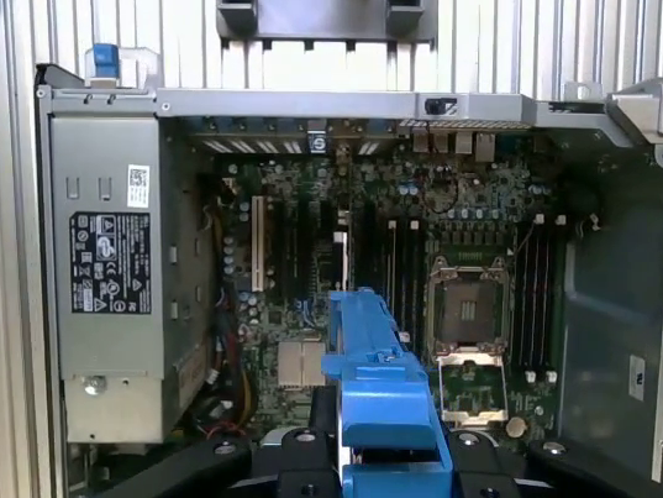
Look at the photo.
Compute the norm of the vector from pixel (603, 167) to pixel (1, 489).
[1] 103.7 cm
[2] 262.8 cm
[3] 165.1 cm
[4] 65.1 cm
[4]
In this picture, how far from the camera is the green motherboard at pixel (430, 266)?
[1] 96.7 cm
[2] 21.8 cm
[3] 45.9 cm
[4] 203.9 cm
[3]
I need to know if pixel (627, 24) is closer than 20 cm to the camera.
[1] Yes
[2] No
[2]
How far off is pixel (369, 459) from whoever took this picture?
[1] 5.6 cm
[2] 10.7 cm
[2]
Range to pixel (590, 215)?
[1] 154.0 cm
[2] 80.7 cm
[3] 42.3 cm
[3]
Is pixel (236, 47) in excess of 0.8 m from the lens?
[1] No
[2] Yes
[1]
